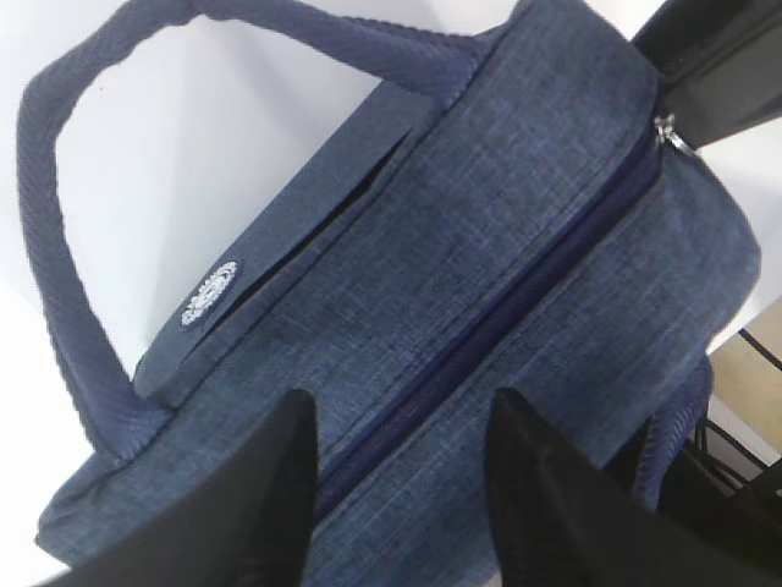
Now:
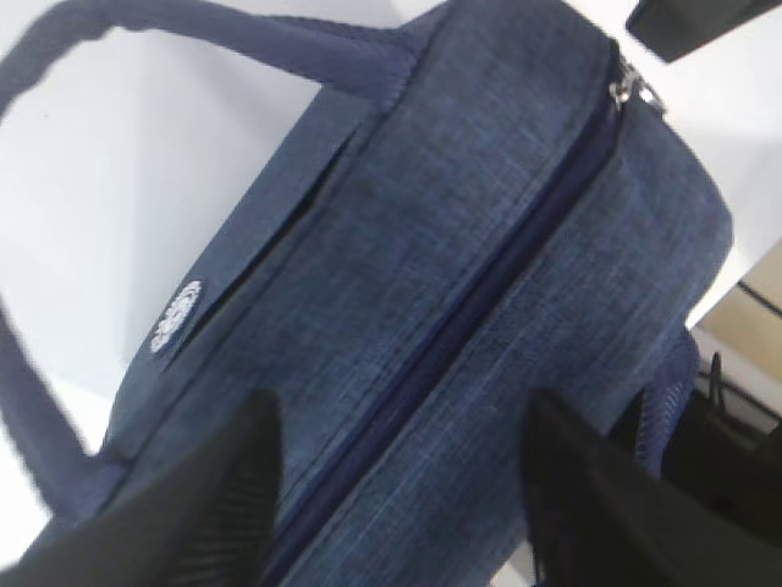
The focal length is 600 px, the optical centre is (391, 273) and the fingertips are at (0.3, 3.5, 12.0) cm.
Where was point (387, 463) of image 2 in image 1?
[409, 450]
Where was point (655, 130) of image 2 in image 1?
[693, 164]
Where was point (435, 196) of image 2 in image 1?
[484, 195]
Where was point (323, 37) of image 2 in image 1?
[392, 37]
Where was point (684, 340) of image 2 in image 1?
[703, 365]
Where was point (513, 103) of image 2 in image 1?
[567, 115]
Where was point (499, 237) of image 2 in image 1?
[541, 244]
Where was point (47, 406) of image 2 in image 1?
[103, 350]
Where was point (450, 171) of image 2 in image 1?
[500, 173]
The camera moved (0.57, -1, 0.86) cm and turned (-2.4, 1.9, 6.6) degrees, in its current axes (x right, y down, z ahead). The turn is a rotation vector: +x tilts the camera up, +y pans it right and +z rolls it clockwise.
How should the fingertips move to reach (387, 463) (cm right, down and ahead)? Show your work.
Match in image 1: (409, 450)
Lens distortion: small
Corrected for the turn = (409, 450) rotated by (2.4, -1.9, -6.6) degrees = (408, 421)
Disparity in y = 421 - 463 = -42 px
Pixels from centre = 421 - 273 = 148 px
Depth = (focal length * move down - pixels from centre * move ahead) / disparity = (600 * (-1) - 148 * 0.86) / (-42) = (-600 - 127.28) / (-42) = -727.28 / (-42) = 17.3 cm
Right of the camera = (x - centre x) * depth / focal length = (387 - 391) * 17.3 / 600 = -0.1 cm
Down from the camera = (y - centre y) * depth / focal length = (463 - 273) * 17.3 / 600 = 5.5 cm
From the fingertips = (right, down, depth) - fingertips = (-0.1, 5.5, 17.3) - (0.3, 3.5, 12.0) = (-0.4, 2.0, 5.3) cm
Would closing now pinch that exact spot? no
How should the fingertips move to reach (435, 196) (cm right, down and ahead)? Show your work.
Match in image 1: (484, 195)
Lens distortion: small
Corrected for the turn = (484, 195) rotated by (2.4, -1.9, -6.6) degrees = (453, 161)
Disparity in y = 161 - 196 = -35 px
Pixels from centre = 161 - 273 = -112 px
Depth = (focal length * move down - pixels from centre * move ahead) / disparity = (600 * (-1) - (-112) * 0.86) / (-35) = (-600 - (-96.32)) / (-35) = -503.68 / (-35) = 14.4 cm
Right of the camera = (x - centre x) * depth / focal length = (435 - 391) * 14.4 / 600 = 1.1 cm
Down from the camera = (y - centre y) * depth / focal length = (196 - 273) * 14.4 / 600 = -1.8 cm
From the fingertips = (right, down, depth) - fingertips = (1.1, -1.8, 14.4) - (0.3, 3.5, 12.0) = (0.8, -5.3, 2.4) cm
Would closing now pinch that exact spot? no
